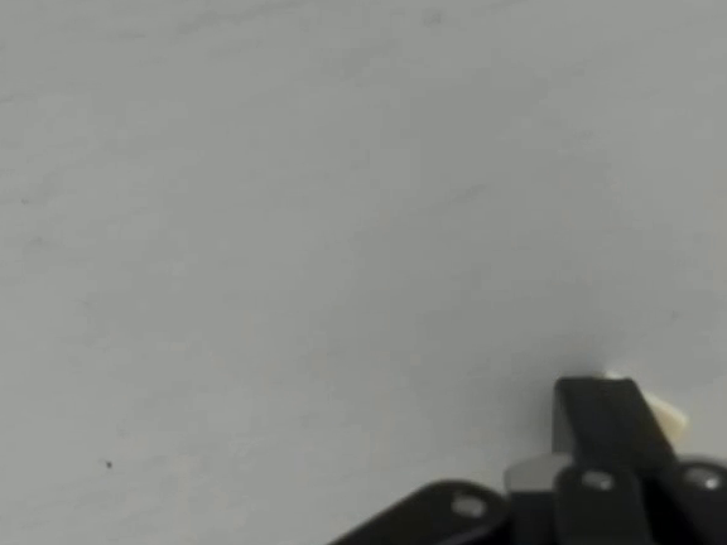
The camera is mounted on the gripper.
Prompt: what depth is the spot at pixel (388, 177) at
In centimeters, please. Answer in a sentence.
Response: In camera coordinates, the spot at pixel (388, 177) has a depth of 16.3 cm.

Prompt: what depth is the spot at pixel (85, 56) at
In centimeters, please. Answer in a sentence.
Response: In camera coordinates, the spot at pixel (85, 56) has a depth of 16.2 cm.

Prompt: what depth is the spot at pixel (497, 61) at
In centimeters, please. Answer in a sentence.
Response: In camera coordinates, the spot at pixel (497, 61) has a depth of 15.7 cm.

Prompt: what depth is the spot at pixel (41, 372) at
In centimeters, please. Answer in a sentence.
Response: In camera coordinates, the spot at pixel (41, 372) has a depth of 17.6 cm.

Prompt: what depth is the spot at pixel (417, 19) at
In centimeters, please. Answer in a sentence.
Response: In camera coordinates, the spot at pixel (417, 19) has a depth of 15.7 cm.

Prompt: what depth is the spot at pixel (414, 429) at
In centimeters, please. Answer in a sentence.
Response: In camera coordinates, the spot at pixel (414, 429) has a depth of 17.4 cm.

